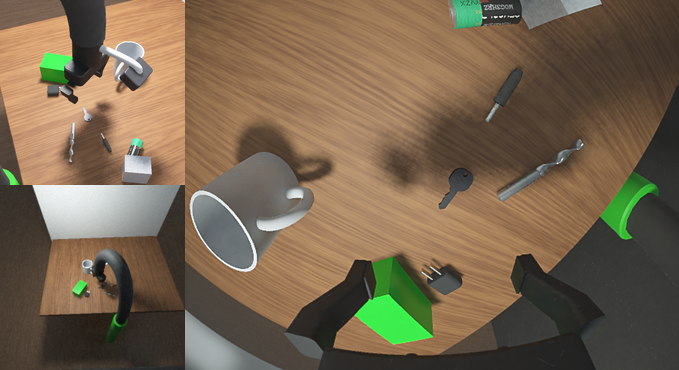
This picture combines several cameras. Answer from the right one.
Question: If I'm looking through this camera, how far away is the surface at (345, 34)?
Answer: About 144mm.

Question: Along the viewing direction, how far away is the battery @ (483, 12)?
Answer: About 122mm.

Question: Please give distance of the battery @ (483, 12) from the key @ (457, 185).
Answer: About 144mm.

